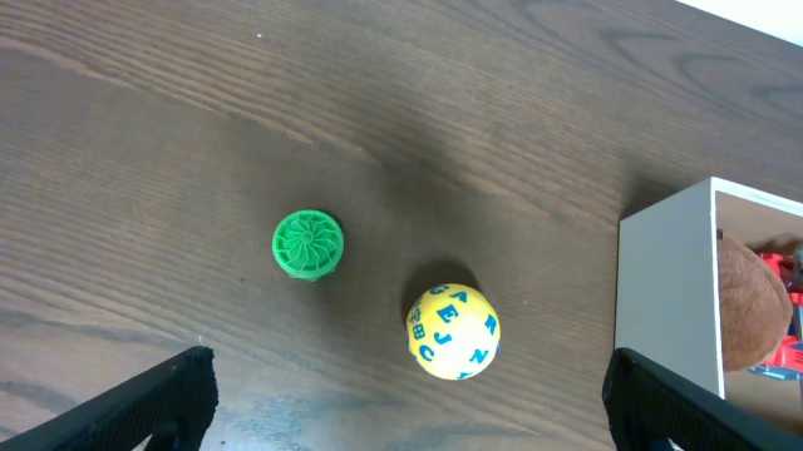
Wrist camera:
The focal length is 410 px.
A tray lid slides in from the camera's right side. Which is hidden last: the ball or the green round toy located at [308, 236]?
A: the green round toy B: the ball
A

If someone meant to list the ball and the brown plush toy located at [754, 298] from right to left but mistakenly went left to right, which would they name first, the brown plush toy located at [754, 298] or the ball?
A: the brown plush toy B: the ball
B

